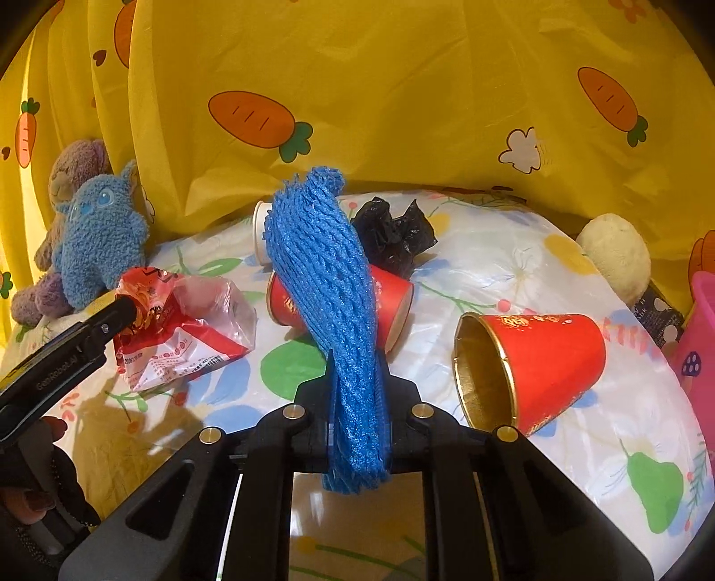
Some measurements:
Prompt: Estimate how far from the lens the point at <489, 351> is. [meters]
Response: 0.158 m

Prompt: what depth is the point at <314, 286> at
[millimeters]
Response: 116 mm

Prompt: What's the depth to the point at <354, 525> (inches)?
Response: 4.1 in

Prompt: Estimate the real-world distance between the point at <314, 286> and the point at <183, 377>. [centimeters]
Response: 15.9 cm

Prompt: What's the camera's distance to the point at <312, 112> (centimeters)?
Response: 31.0 cm

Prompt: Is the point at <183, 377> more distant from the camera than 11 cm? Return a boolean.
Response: true

